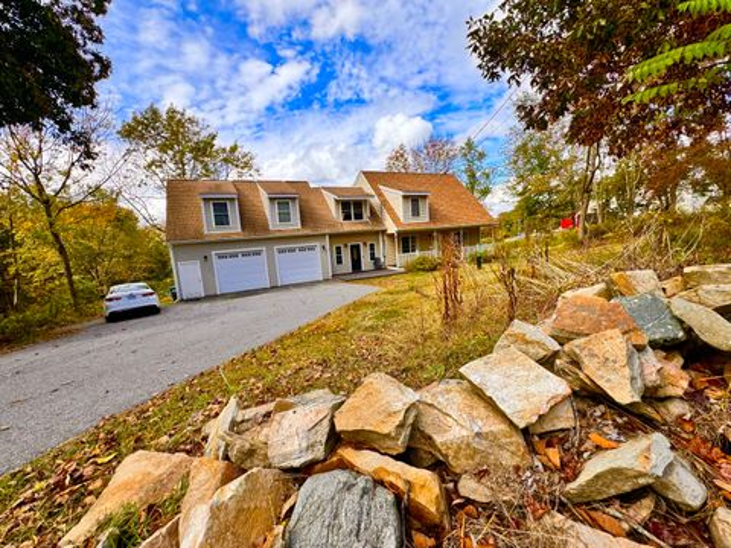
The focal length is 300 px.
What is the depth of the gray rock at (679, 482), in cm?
133.6
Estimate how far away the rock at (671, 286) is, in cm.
294.9
